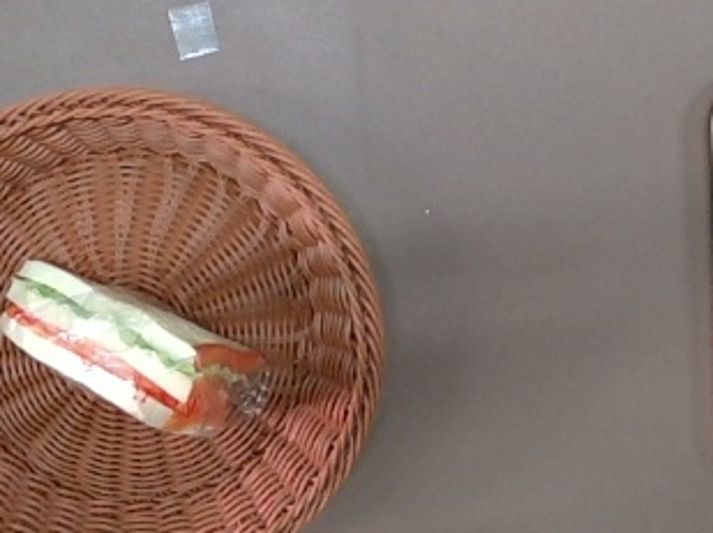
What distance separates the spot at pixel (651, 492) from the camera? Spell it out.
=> twenty-four inches
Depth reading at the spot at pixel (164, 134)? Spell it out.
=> twenty inches
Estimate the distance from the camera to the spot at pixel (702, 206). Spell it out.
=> twenty-two inches
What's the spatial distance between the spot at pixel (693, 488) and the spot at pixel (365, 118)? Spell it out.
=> thirteen inches
